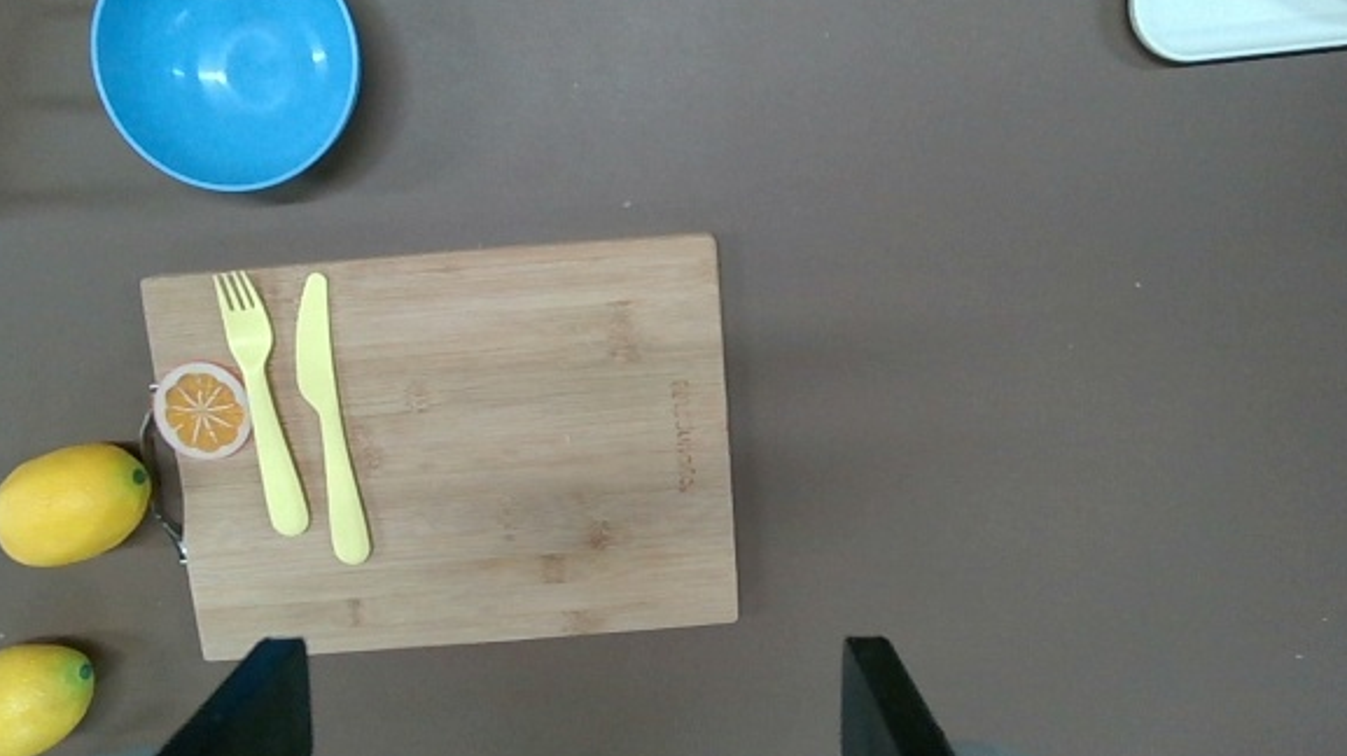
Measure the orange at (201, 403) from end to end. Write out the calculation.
Physical size ≈ 5.7 cm
Edges: (201, 362), (201, 458)
Size in pixels = 458 - 362 = 96 px
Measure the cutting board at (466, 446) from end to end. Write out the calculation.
Physical size ≈ 32.3 cm
Edges: (181, 466), (728, 429)
Size in pixels = sqrt((728 - 181)^2 + (466 - 429)^2) = 548 px
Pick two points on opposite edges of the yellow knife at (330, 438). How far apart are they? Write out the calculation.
Physical size ≈ 16.8 cm
Edges: (304, 284), (351, 563)
Size in pixels = sqrt((351 - 304)^2 + (563 - 284)^2) = 283 px
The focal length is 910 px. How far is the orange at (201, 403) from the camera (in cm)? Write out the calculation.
Distance from the camera = focal length * physical size / size in pixels = 910 * 5.7 / 96 = 54.0 cm
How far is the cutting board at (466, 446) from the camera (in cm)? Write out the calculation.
Distance from the camera = focal length * physical size / size in pixels = 910 * 32.3 / 548 = 53.6 cm
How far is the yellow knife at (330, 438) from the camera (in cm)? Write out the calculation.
Distance from the camera = focal length * physical size / size in pixels = 910 * 16.8 / 283 = 54.0 cm
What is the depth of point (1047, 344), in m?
0.54
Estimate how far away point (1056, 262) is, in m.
0.53
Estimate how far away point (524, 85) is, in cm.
51.2
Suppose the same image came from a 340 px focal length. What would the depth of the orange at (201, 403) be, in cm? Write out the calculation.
Distance from the camera = focal length * physical size / size in pixels = 340 * 5.7 / 96 = 20.2 cm
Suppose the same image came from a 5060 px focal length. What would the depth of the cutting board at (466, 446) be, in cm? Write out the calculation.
Distance from the camera = focal length * physical size / size in pixels = 5060 * 32.3 / 548 = 298.2 cm
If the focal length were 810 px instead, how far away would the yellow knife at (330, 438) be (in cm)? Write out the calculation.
Distance from the camera = focal length * physical size / size in pixels = 810 * 16.8 / 283 = 48.1 cm
